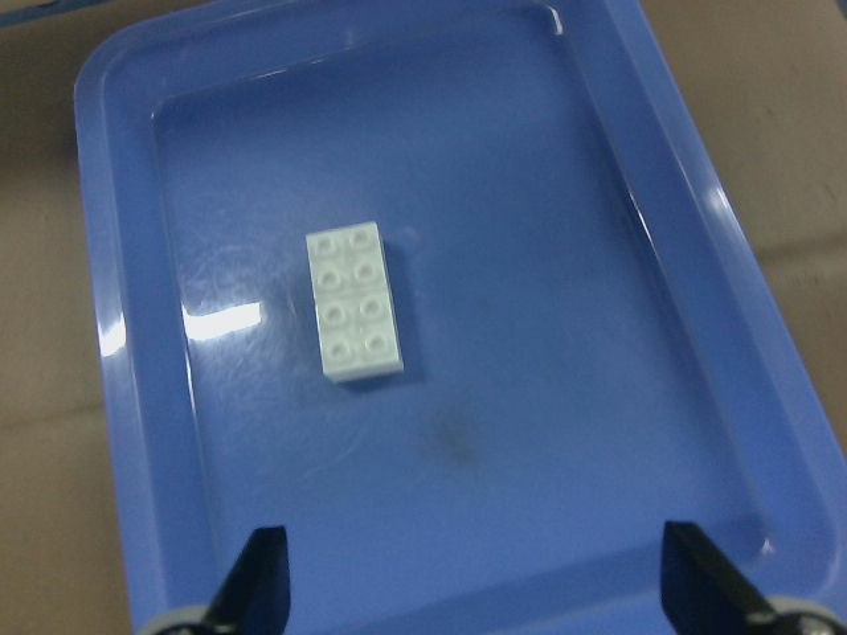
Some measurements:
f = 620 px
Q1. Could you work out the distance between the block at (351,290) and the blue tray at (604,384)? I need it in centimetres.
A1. 11.5 centimetres

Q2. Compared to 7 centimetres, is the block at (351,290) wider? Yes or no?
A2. No

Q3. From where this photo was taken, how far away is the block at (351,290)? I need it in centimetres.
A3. 26.2 centimetres

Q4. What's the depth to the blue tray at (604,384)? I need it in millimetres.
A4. 262 millimetres

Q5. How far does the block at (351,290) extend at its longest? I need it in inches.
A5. 2.6 inches

